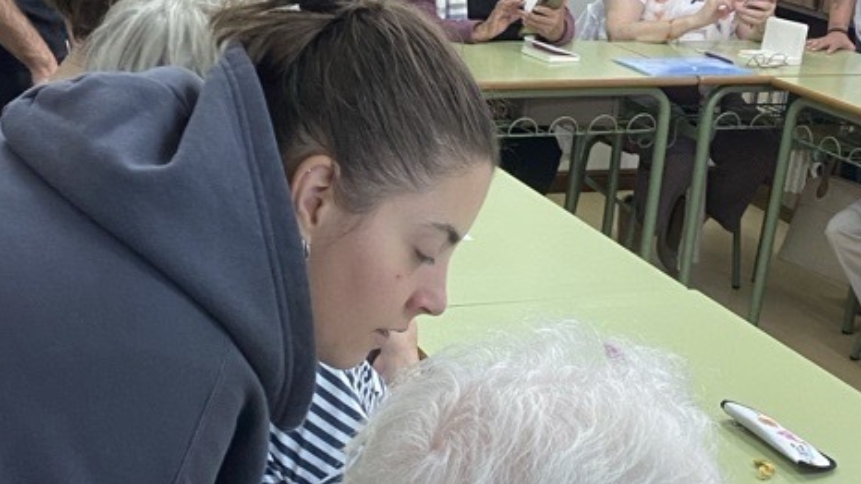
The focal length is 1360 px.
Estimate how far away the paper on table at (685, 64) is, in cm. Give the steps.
Endpoints: (616, 62), (735, 63)
Physical size: about 34.1 cm
Apparent size = sqrt((735 - 616)^2 + (63 - 62)^2) = 119 px
Distance = focal length * physical size / apparent size = 1360 * 34.1 / 119 = 389.7 cm
